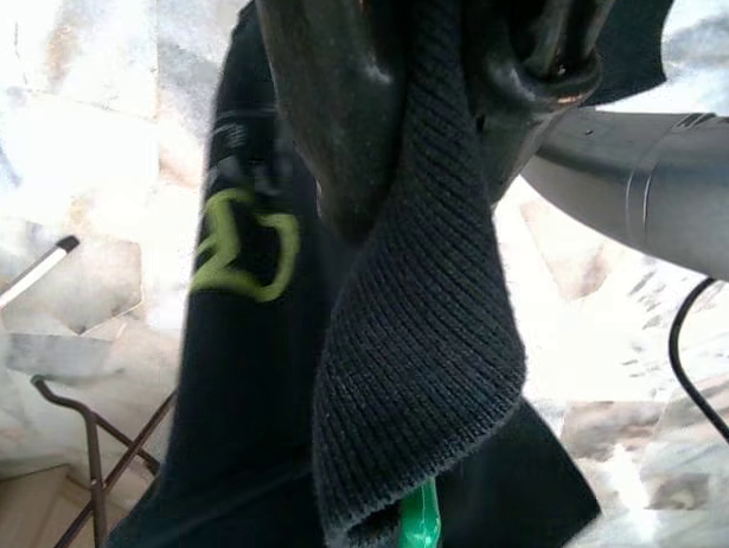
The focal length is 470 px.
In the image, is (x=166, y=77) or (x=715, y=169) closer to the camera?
(x=715, y=169)

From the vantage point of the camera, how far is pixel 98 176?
82.8cm

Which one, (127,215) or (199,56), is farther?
(127,215)

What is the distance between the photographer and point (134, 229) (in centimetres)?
89.9

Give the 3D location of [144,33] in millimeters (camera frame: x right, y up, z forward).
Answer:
(-328, 357, 704)

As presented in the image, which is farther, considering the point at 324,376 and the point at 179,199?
the point at 179,199

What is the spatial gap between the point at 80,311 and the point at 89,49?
0.550 meters

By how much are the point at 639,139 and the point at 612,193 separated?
0.110ft

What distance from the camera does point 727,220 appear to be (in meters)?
0.217

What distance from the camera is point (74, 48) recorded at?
706 millimetres

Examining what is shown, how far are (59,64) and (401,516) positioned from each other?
872 millimetres

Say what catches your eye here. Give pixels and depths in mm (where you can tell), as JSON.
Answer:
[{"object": "green hanger", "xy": [419, 521]}, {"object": "collar", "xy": [429, 344], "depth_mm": 58}]

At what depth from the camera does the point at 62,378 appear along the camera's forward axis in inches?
44.68

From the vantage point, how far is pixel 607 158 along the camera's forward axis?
280 mm

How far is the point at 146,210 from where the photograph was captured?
2.876 feet

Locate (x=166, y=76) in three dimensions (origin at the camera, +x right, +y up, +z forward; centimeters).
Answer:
(-31.1, 30.9, 74.1)

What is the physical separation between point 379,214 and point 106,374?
1.272m

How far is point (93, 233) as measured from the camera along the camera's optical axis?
894mm
